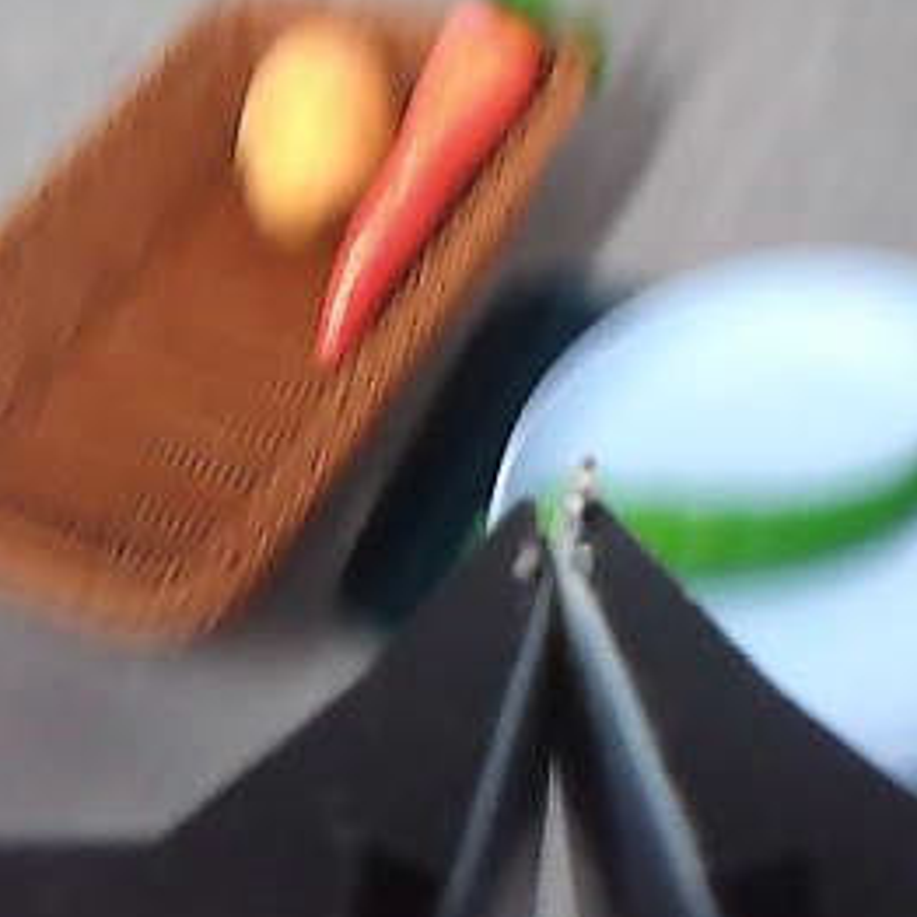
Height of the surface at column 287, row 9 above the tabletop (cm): 6.9
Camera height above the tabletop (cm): 44.1
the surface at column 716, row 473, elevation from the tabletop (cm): 0.0
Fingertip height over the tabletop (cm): 33.5
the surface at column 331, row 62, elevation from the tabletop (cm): 7.5
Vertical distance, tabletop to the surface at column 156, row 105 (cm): 6.0
